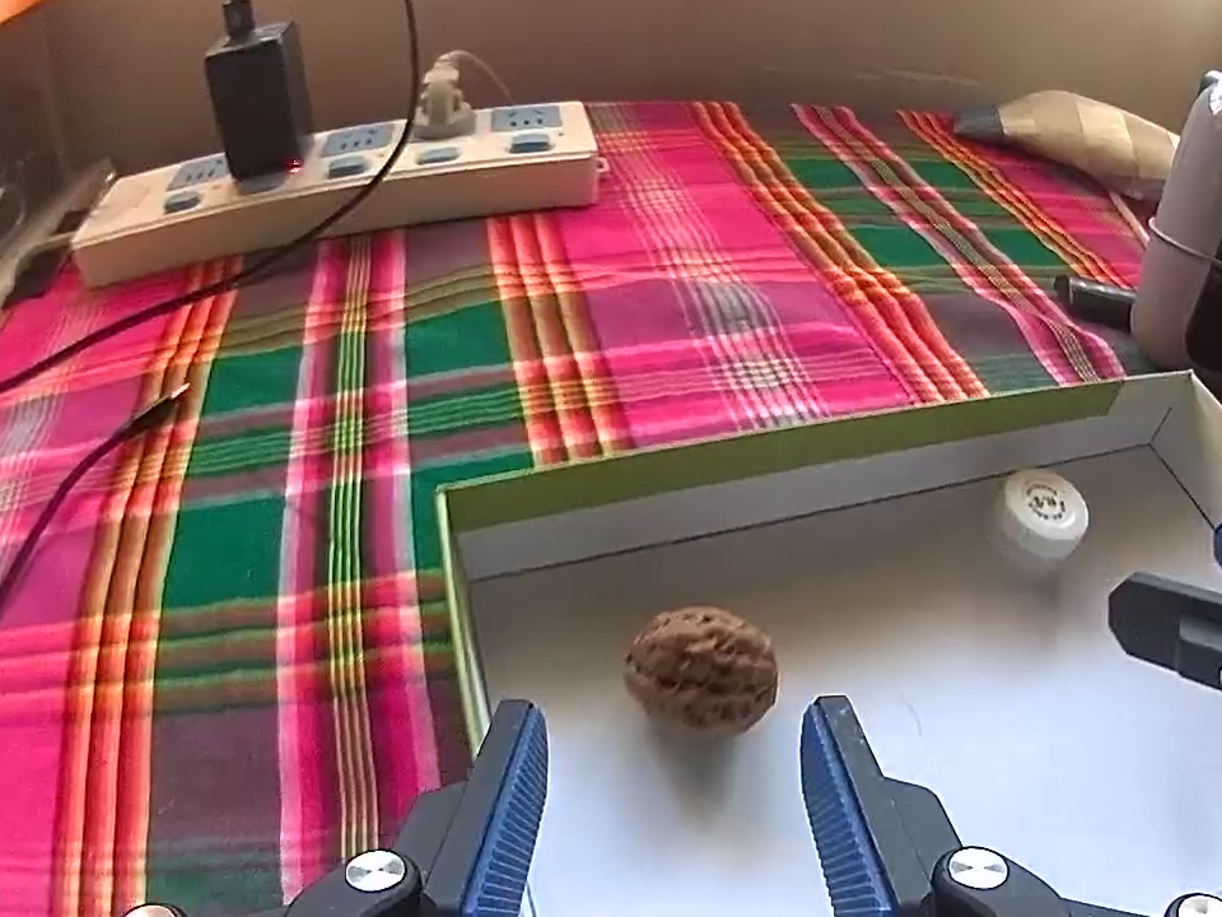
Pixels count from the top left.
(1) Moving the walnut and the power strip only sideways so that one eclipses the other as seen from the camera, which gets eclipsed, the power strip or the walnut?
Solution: the power strip
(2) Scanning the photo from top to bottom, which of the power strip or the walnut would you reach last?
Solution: the walnut
